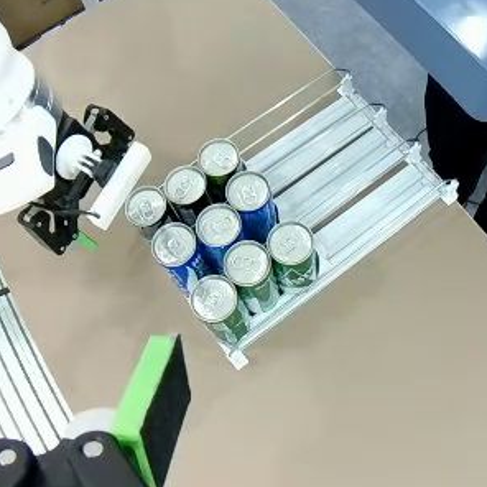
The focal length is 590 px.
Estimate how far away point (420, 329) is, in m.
0.740
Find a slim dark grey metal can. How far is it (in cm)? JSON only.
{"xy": [221, 162], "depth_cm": 70.4}
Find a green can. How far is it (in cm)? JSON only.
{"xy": [293, 252], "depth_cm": 63.9}
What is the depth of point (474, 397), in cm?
70.2
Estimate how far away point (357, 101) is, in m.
0.881
